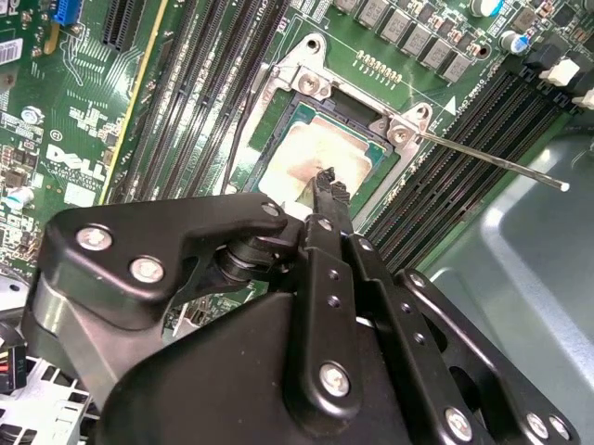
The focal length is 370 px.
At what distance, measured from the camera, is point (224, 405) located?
5.7 centimetres

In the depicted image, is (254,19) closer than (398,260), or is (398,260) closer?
(254,19)

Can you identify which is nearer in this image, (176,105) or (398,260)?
(176,105)

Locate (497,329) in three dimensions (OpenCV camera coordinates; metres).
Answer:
(0.089, 0.048, 0.160)

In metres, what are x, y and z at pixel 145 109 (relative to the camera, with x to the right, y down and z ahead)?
(-0.060, -0.044, 0.145)

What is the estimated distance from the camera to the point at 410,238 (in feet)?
0.65

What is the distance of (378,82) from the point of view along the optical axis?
0.15 meters

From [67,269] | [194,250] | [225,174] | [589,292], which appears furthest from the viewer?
[225,174]

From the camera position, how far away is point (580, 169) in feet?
0.52

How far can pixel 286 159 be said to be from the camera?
0.17 m

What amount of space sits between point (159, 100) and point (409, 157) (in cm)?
11.4

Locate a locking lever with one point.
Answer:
(492,162)

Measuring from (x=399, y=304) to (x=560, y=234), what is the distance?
107 millimetres

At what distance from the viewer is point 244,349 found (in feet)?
0.22

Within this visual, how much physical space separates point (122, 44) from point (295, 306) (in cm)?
11.8

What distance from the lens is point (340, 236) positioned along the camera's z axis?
12.6 cm

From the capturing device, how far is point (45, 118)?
0.521ft

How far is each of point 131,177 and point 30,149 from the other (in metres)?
0.05
